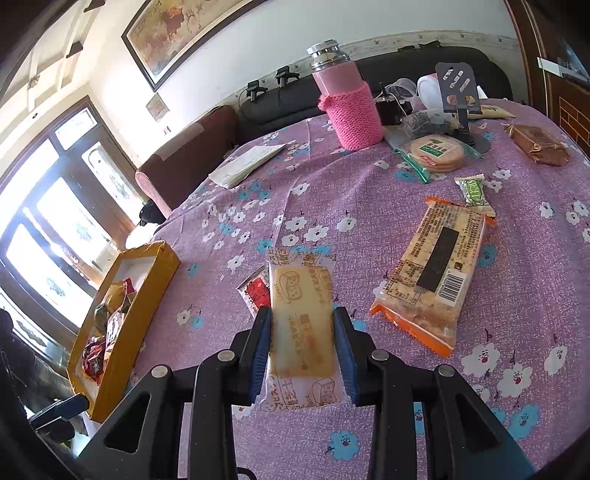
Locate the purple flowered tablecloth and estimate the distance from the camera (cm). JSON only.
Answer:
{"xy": [332, 207], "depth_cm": 25.5}

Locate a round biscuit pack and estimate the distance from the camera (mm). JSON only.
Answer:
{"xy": [435, 151], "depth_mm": 226}

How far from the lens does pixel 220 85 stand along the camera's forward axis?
1.44m

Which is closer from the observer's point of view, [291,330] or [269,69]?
[291,330]

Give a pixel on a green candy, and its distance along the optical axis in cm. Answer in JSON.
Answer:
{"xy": [474, 190], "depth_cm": 16.1}

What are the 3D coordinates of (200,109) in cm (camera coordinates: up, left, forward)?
(137.5, 95.4, 168.3)

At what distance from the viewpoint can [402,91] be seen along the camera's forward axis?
318 millimetres

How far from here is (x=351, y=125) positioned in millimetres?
295

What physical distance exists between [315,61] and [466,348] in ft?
1.23

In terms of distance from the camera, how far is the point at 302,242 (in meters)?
0.24

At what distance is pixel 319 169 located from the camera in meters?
0.32

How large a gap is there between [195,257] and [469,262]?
0.35 meters

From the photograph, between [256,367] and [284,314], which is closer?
[256,367]

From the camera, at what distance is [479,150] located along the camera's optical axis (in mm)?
213

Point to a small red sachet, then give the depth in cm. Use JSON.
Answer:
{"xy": [256, 290], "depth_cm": 20.8}

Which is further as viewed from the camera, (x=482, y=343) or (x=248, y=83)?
(x=248, y=83)

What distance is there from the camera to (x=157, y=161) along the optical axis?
1.12m

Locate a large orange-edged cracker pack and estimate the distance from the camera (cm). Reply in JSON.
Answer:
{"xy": [439, 270], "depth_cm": 13.6}

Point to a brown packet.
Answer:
[538,144]

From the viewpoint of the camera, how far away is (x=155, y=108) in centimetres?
173.5

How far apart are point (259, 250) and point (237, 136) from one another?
1.65 meters

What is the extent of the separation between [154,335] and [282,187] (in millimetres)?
288

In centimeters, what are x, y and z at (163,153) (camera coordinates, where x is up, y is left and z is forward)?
(64.2, 87.5, 114.8)
